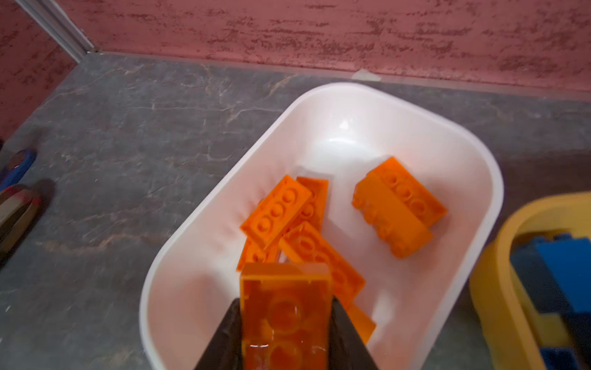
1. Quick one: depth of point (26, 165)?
Somewhere near 32.2 cm.
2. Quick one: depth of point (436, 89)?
Somewhere near 27.9 cm.
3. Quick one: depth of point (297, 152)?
Somewhere near 24.9 cm.
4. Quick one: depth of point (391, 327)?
Somewhere near 17.2 cm.
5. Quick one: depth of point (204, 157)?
Somewhere near 28.7 cm.
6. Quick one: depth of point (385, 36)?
Somewhere near 28.1 cm.
